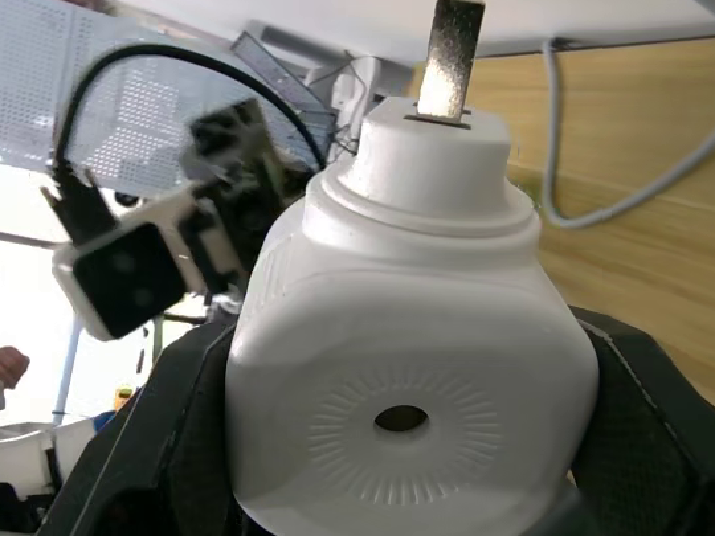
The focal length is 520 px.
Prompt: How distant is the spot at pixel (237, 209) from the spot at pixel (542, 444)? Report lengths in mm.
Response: 163

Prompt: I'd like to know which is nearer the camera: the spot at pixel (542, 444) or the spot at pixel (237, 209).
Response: spot at pixel (542, 444)

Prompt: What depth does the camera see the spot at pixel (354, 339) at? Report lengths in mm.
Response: 70

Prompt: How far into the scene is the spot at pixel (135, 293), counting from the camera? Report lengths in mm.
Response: 218

